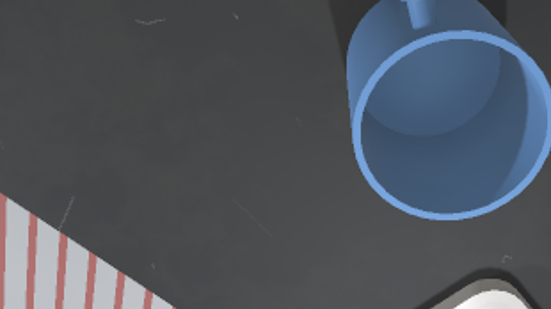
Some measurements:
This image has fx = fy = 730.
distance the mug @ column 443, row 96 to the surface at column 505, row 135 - 49 millimetres.
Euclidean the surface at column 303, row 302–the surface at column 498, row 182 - 159 millimetres.
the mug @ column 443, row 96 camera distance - 356 millimetres.
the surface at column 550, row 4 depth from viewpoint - 339 millimetres.
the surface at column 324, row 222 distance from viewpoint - 392 millimetres.
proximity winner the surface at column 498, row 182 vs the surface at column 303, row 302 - The surface at column 498, row 182.
